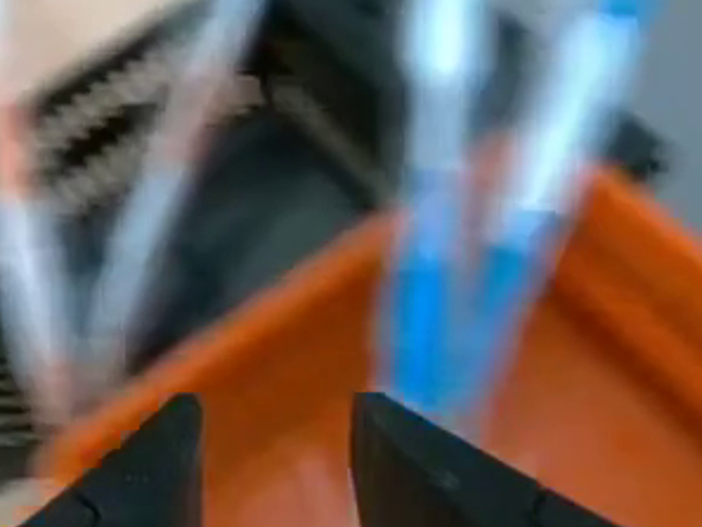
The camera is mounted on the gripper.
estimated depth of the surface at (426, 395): 187 millimeters.
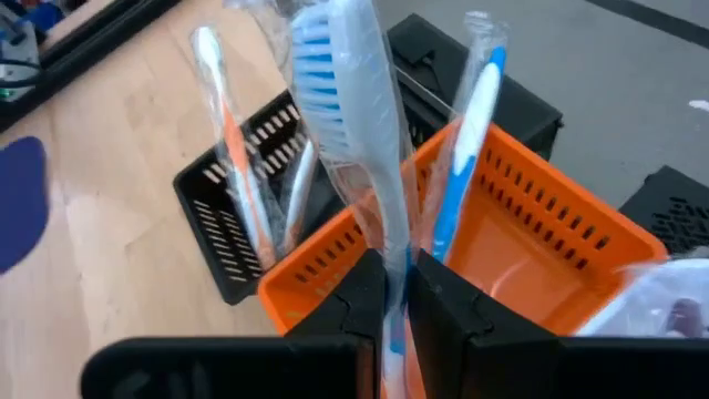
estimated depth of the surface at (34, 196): 380 millimeters.
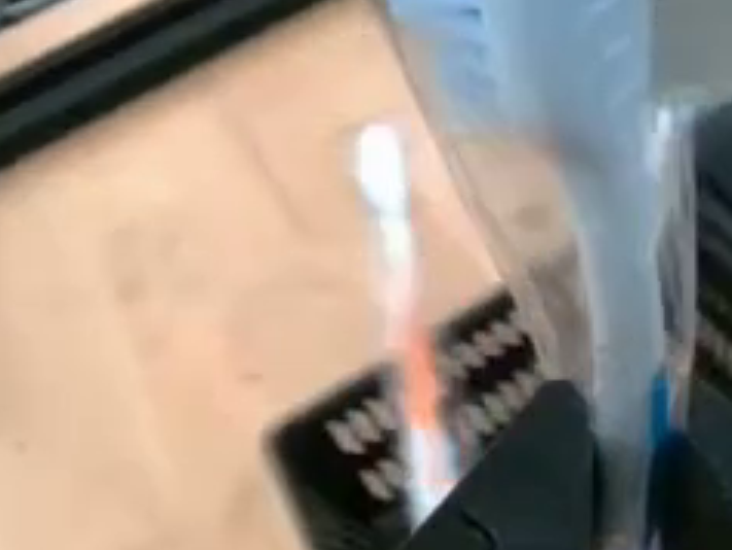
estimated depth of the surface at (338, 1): 618 millimeters.
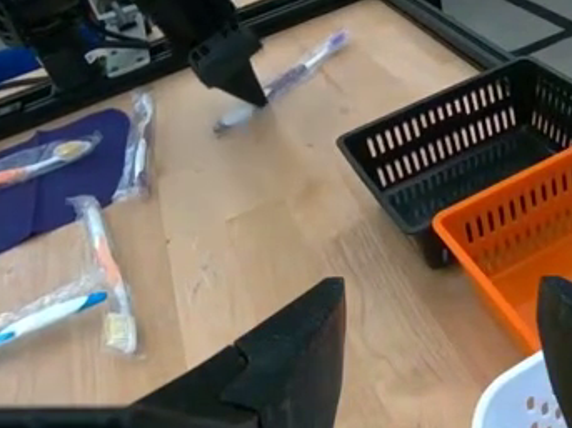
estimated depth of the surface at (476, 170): 373 millimeters.
